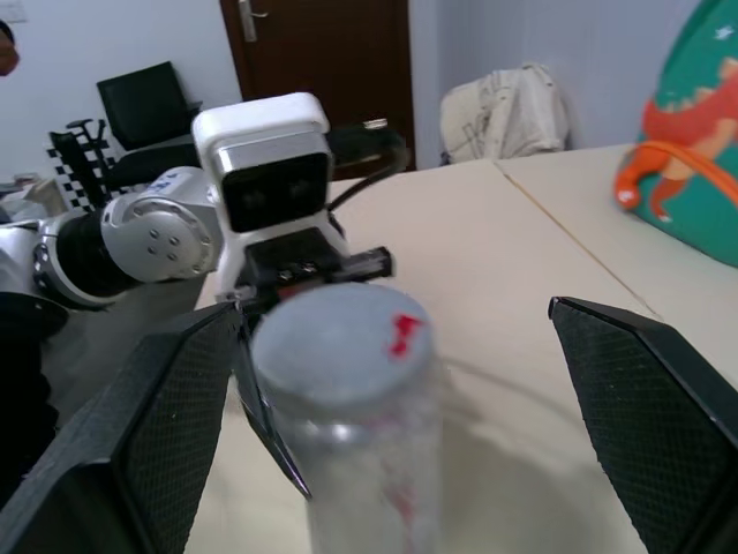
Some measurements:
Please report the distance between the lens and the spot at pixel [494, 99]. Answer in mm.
around 1225 mm
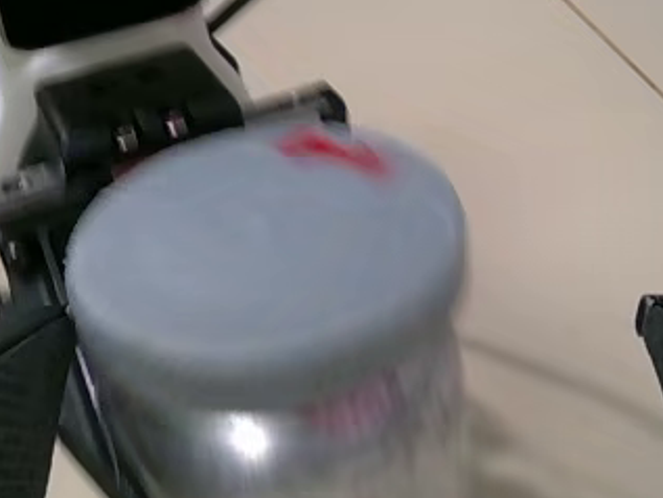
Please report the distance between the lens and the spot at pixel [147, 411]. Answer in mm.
around 95 mm
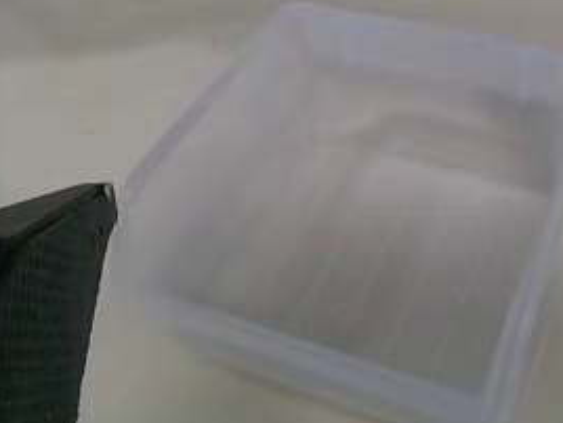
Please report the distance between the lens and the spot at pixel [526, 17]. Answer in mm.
around 314 mm
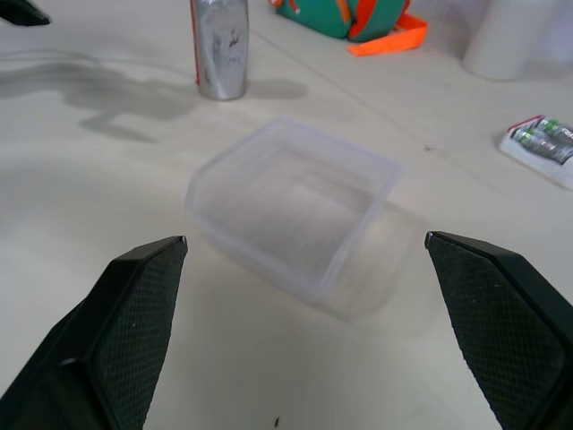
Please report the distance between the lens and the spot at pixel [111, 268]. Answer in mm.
around 73 mm
